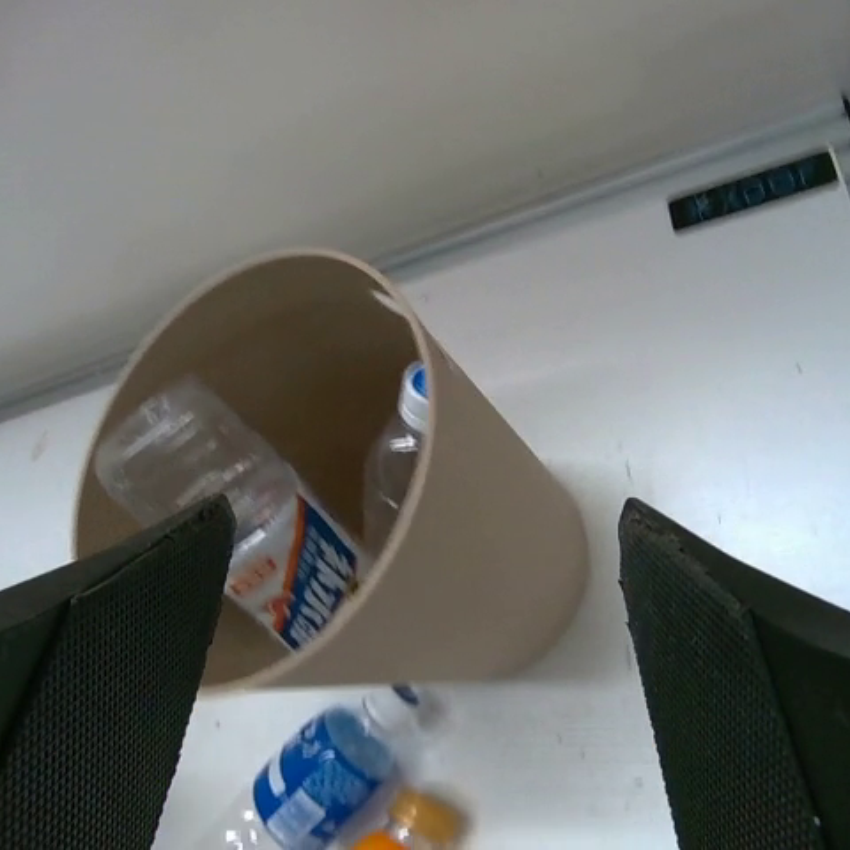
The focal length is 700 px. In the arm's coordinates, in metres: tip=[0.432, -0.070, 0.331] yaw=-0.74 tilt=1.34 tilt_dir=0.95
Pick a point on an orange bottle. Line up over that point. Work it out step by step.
Orange bottle: at (424, 822)
Going straight down, the gripper lands at: (688, 662)
Error right in the picture: about -0.157 m
Error up in the picture: about -0.088 m
Picture right, in the arm's axes = (cos(yaw), sin(yaw)) = (cos(-0.74), sin(-0.74)) = (0.738, -0.674)
Picture up, in the arm's axes = (-sin(yaw), cos(yaw)) = (0.674, 0.738)
Move = error right * picture right + error up * picture up = -0.157 * (0.738, -0.674) + (-0.088) * (0.674, 0.738) = (-0.175, 0.041) m
New position = tip + move = (0.432, -0.070) + (-0.175, 0.041) = (0.257, -0.029) m
Distance to move = sqrt((-0.175)^2 + 0.041^2) = 0.180 m
Lined up to begin with (within 0.02 m)? 0.180 >= 0.02, so no
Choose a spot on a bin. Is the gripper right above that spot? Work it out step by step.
Bin: at (305, 337)
Going straight down, the gripper lands at: (688, 662)
Error right in the picture: about -0.138 m
Error up in the picture: about 0.148 m
Picture right, in the arm's axes = (cos(yaw), sin(yaw)) = (cos(-0.74), sin(-0.74)) = (0.738, -0.674)
Picture up, in the arm's axes = (-sin(yaw), cos(yaw)) = (0.674, 0.738)
Move = error right * picture right + error up * picture up = -0.138 * (0.738, -0.674) + 0.148 * (0.674, 0.738) = (-0.002, 0.202) m
New position = tip + move = (0.432, -0.070) + (-0.002, 0.202) = (0.430, 0.132) m
Distance to move = sqrt((-0.002)^2 + 0.202^2) = 0.202 m
Lined up (within 0.02 m)? 0.202 >= 0.02, so no
